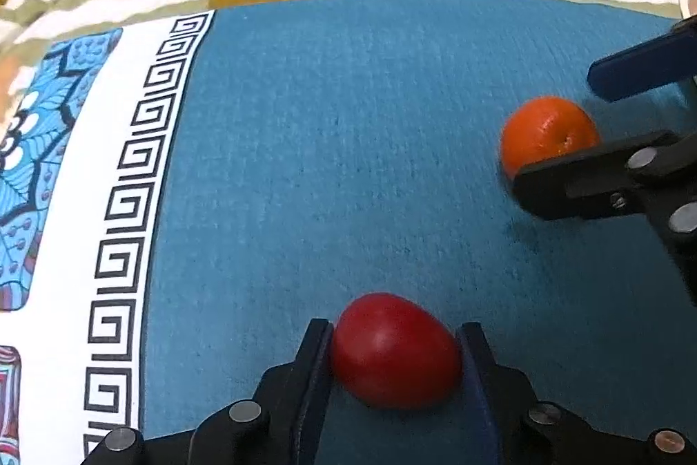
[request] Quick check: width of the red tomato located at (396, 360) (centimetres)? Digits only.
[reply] 3.5
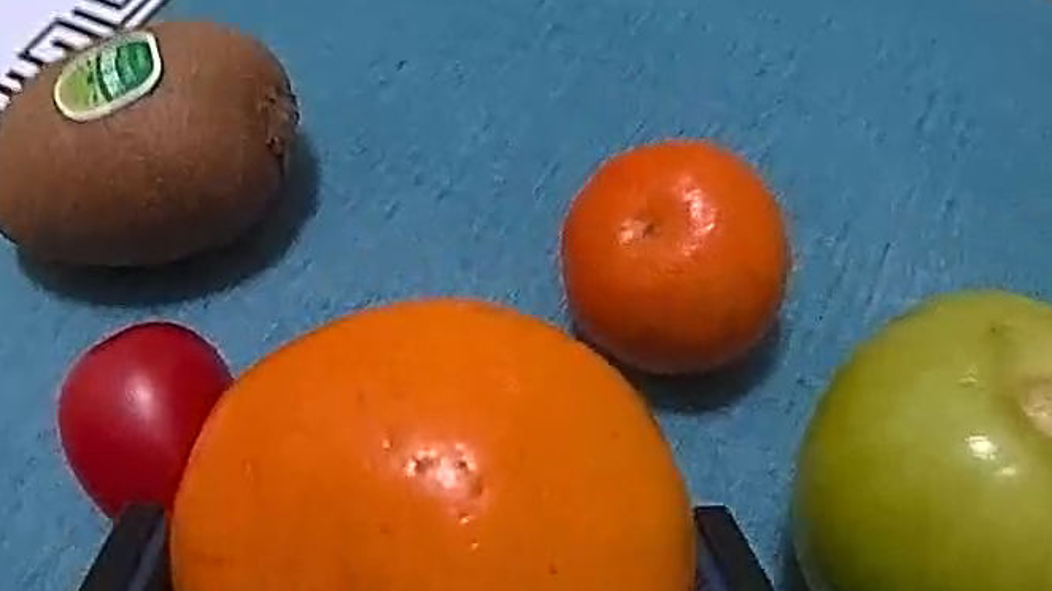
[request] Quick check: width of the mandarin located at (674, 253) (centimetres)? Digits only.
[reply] 3.6
